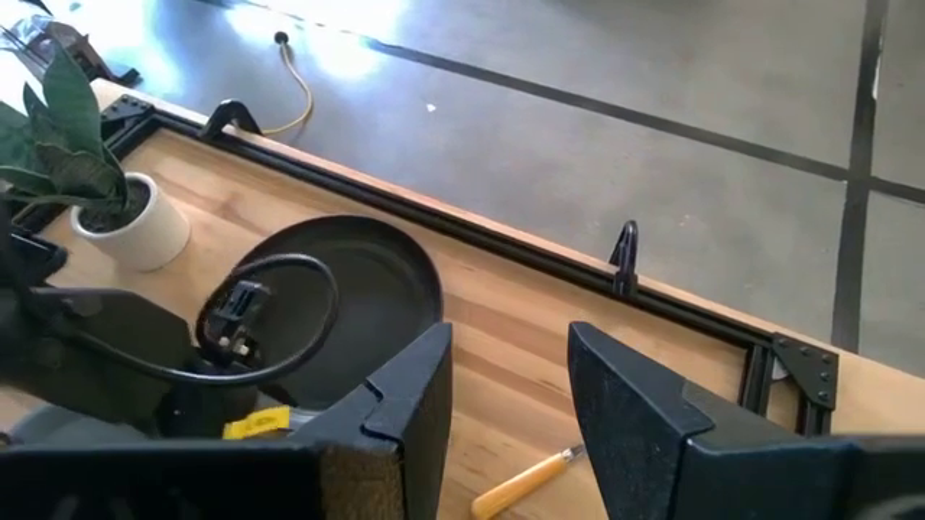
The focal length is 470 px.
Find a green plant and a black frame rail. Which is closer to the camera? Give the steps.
Green plant: at (59, 165), depth ≈ 43.7 cm
Black frame rail: at (133, 117), depth ≈ 69.1 cm
Comparison: 43.7 < 69.1
Closer to the camera: green plant
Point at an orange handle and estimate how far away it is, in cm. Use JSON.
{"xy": [528, 481], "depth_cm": 43.3}
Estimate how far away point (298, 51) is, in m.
2.208
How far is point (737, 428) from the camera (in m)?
0.061
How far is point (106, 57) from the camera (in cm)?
223.6
